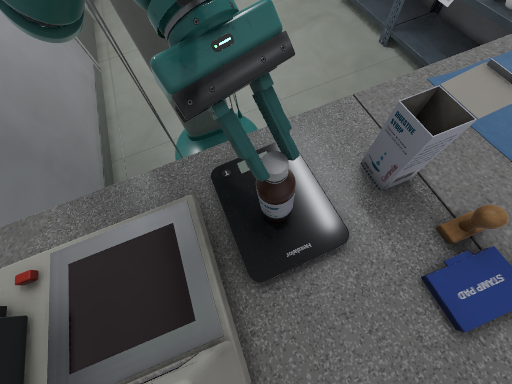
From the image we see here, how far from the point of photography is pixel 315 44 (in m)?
1.871

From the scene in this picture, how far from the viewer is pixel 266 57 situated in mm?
186

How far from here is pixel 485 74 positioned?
269mm

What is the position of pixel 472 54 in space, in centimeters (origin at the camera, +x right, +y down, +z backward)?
(47.8, -30.3, -49.4)

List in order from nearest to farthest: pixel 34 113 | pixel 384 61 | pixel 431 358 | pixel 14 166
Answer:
pixel 431 358, pixel 14 166, pixel 34 113, pixel 384 61

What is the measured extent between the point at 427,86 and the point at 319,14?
6.903 feet

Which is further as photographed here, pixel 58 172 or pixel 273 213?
pixel 58 172

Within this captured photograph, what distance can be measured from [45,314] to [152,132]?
60.63 inches

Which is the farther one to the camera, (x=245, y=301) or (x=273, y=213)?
(x=245, y=301)

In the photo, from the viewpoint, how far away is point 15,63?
107.4cm

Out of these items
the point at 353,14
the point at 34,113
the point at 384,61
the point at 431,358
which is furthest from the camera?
the point at 353,14

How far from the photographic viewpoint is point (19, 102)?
1008 millimetres

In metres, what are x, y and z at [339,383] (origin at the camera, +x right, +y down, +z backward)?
(0.107, 0.246, -0.287)

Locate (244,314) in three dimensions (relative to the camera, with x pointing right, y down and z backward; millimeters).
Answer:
(-17, 181, -331)

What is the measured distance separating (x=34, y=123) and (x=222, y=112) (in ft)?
4.402

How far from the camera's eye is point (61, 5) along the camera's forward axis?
26.0 centimetres

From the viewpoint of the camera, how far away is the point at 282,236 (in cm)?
35.4

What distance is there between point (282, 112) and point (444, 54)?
1.990 metres

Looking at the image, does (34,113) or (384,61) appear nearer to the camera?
(34,113)

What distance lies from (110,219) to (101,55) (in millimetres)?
2471

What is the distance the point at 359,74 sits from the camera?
1681mm

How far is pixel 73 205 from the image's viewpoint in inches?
17.26

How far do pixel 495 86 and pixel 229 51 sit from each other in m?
0.313
